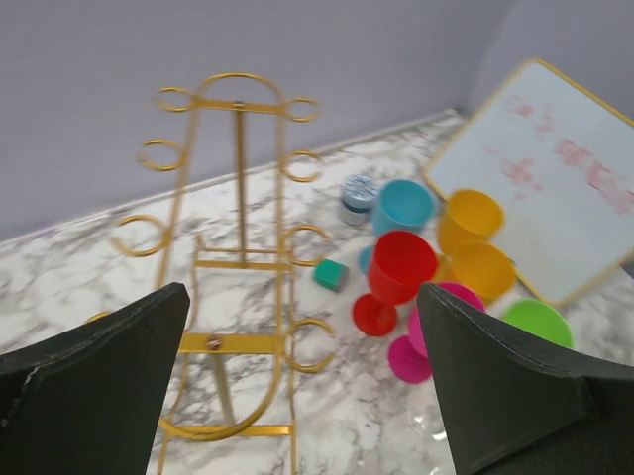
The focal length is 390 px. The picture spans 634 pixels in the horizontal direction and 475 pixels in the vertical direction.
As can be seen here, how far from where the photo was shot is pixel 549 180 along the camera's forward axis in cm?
64.8

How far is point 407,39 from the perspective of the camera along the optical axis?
0.72m

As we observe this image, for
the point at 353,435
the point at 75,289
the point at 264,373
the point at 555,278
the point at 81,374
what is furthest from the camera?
the point at 555,278

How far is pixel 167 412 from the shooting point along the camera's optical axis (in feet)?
1.67

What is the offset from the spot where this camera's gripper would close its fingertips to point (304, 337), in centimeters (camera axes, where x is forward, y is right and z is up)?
(44.0, -1.7, -12.6)

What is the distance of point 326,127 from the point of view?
2.629ft

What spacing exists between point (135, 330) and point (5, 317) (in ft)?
2.01

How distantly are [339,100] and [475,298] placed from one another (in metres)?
0.47

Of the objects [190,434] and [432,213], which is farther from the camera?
[432,213]

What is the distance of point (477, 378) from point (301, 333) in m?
0.51

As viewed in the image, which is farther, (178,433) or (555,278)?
(555,278)

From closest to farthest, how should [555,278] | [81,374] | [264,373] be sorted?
[81,374] → [264,373] → [555,278]

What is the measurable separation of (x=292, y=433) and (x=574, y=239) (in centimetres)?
52.7

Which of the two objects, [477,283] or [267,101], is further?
[267,101]

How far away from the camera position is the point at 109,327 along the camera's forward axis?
0.321ft

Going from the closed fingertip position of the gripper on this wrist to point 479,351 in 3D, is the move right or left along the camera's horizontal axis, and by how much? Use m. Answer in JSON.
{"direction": "right", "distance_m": 0.046}

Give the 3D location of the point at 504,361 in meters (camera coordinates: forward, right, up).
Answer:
(0.081, 0.039, -0.025)

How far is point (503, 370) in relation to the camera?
0.08 meters

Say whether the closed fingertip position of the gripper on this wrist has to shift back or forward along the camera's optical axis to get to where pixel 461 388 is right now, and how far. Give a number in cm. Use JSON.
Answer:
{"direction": "back", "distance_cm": 4.3}

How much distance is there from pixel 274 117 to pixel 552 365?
70.0cm

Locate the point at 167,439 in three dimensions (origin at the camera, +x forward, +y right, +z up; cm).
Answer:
(48.6, -19.3, -25.0)

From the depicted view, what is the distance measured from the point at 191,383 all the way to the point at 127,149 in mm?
376

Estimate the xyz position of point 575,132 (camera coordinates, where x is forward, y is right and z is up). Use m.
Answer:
(0.629, 0.417, 0.181)

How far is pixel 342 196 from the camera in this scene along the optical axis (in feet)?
2.29

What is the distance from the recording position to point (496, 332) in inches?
3.68

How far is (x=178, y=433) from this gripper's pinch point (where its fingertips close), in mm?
412

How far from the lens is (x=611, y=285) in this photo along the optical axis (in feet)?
2.33
